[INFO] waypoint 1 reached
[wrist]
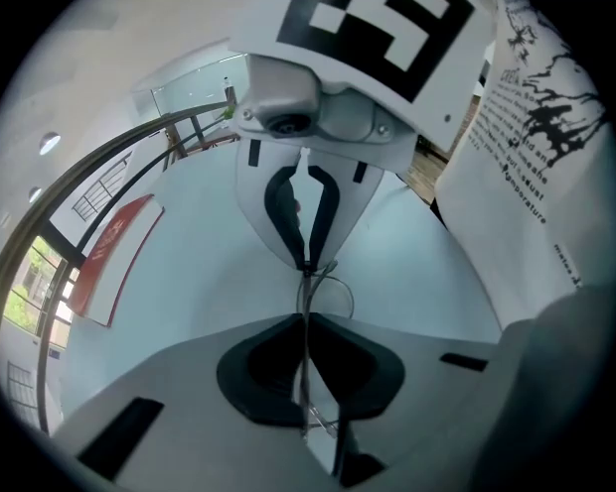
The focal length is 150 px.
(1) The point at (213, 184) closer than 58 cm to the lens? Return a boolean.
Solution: True
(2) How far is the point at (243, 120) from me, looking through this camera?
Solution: ~7.1 cm.
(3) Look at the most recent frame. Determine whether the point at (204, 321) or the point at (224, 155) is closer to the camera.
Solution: The point at (204, 321).
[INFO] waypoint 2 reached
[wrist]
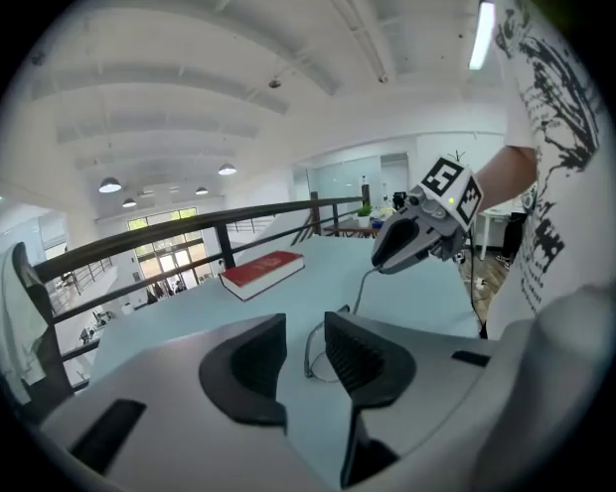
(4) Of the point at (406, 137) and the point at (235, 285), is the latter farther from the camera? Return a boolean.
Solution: False
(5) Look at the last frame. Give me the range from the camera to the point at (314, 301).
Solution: ~37.3 cm.
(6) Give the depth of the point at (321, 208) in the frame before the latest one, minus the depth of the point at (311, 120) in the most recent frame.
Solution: -349.4 cm.
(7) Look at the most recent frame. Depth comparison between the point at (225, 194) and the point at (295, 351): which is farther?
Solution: The point at (225, 194).
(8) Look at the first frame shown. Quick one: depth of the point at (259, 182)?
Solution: ~10.3 cm.
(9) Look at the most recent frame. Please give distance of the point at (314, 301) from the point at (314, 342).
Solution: ~12.9 cm.
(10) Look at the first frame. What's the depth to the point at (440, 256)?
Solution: ~15.8 cm.
